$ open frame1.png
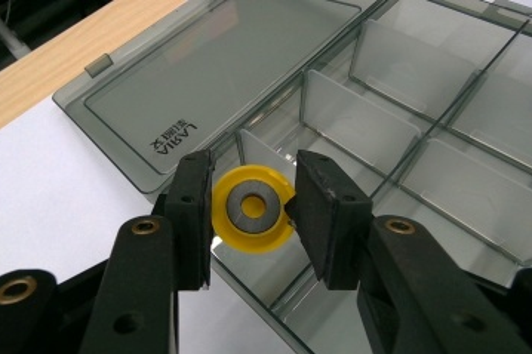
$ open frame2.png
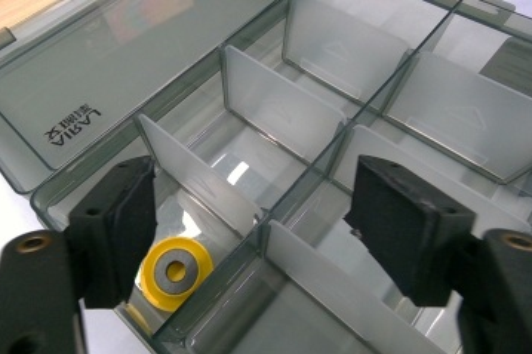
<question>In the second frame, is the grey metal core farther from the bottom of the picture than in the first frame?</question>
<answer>no</answer>
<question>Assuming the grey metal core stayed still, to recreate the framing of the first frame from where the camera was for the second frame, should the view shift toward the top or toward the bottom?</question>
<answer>toward the bottom</answer>
